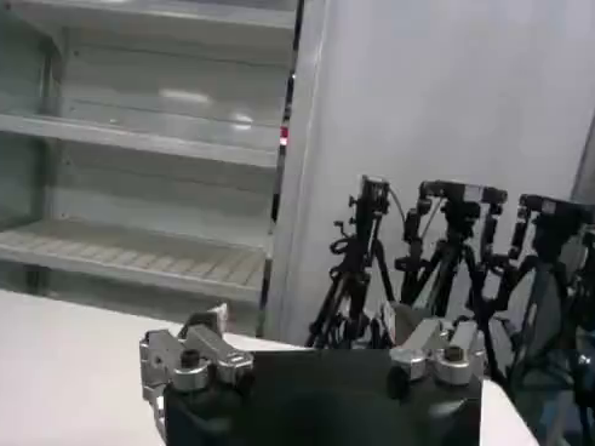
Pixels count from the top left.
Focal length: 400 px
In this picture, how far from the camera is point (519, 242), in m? Approx. 1.29 metres.
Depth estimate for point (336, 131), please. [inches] Approx. 60 inches.
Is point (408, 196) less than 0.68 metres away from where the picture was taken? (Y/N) N.
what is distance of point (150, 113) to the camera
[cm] Approx. 144 centimetres.
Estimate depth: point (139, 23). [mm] Approx. 1165 millimetres.
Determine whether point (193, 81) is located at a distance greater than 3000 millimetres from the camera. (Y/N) N.
